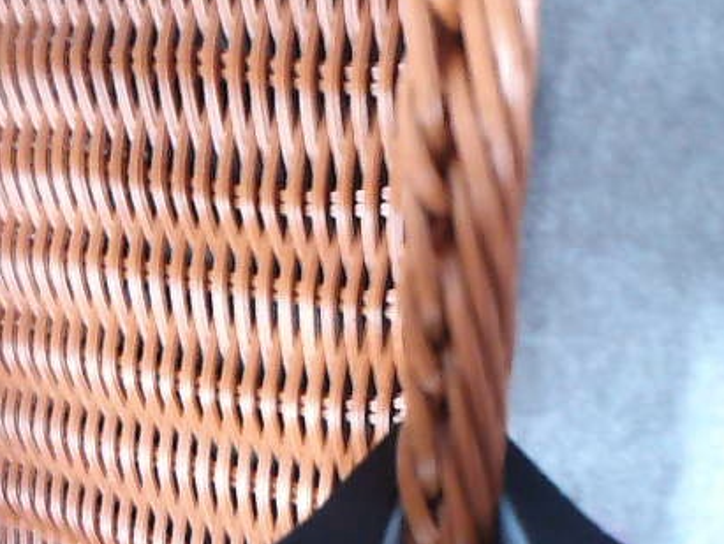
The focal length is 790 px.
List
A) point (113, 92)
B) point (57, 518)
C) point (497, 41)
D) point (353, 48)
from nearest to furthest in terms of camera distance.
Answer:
point (497, 41) → point (353, 48) → point (113, 92) → point (57, 518)

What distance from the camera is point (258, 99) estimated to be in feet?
0.53

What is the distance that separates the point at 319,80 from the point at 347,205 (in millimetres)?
25

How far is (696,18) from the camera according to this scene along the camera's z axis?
13.2 centimetres

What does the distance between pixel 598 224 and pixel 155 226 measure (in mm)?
94

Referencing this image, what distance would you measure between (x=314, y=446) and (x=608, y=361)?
0.213 ft

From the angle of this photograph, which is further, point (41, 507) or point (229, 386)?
point (41, 507)

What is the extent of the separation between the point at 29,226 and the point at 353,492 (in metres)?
0.13

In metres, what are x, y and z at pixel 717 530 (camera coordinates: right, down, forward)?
(0.071, 0.052, 0.151)

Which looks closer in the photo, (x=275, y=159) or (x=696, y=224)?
(x=696, y=224)

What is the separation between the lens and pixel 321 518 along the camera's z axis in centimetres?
9.5

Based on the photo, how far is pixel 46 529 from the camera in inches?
8.34

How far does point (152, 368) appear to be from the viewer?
0.614ft

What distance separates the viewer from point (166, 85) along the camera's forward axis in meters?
0.17

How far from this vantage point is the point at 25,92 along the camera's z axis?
18.8cm

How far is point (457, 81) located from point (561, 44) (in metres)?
0.07

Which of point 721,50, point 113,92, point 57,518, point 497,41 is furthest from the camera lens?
point 57,518

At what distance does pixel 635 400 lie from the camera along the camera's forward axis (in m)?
0.15

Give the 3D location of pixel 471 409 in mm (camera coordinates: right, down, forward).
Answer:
(13, 16, 91)

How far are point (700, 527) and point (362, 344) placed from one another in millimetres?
78

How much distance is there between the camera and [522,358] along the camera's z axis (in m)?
0.16

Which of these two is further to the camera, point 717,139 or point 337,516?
point 717,139

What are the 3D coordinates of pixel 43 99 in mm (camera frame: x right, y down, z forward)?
(-69, -38, 186)
